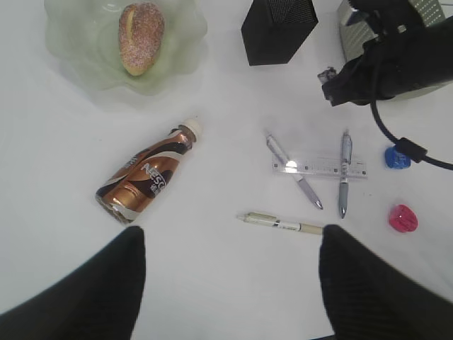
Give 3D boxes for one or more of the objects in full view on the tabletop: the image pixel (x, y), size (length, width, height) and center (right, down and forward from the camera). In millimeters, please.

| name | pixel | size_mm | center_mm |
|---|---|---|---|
| brown Nescafe bottle | [136, 184] | [163, 54, 60] | [-92, -3, 462] |

